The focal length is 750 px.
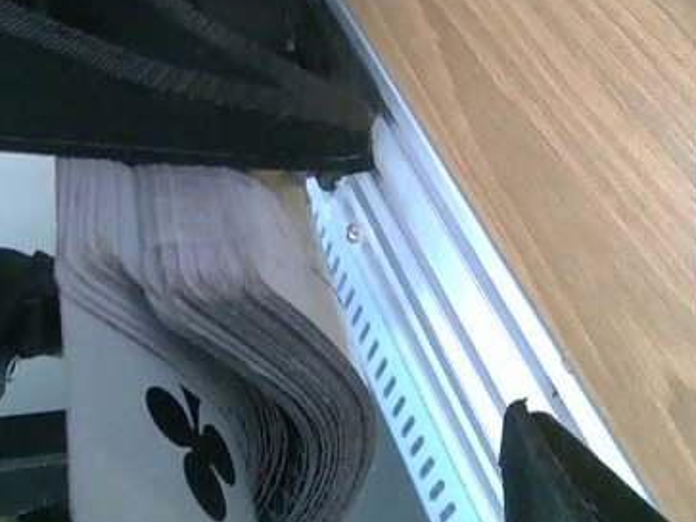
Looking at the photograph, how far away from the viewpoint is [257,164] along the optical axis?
4.09 inches

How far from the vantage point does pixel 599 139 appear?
240 mm

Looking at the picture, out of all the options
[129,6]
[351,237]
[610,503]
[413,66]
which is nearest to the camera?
[610,503]

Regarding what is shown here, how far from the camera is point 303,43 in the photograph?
0.40m

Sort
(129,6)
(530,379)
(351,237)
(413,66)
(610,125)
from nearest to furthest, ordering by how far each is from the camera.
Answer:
(129,6), (610,125), (530,379), (413,66), (351,237)

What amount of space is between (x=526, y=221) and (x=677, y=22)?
0.303 feet

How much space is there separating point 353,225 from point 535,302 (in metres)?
0.14

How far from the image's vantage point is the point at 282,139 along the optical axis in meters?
0.10

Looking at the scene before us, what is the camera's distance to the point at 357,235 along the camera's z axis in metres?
0.39

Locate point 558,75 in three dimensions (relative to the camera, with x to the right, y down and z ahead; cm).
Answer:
(7.3, -6.4, 25.2)

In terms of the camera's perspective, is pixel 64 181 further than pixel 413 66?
No

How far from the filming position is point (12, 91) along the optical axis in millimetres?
88

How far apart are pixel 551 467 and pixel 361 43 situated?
0.32 metres

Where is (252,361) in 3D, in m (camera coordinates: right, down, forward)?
(-0.010, 0.011, 0.082)

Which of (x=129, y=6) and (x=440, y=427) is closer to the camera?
(x=129, y=6)

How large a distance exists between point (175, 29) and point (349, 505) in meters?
0.07

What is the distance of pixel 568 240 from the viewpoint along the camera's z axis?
0.26m

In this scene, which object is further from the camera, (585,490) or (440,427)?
(440,427)

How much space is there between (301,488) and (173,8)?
7.5 centimetres

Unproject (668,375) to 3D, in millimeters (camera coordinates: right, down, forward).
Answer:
(97, 34, 228)

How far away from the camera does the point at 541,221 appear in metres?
0.27

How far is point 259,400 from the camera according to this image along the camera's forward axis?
89mm

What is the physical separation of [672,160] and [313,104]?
0.15 metres
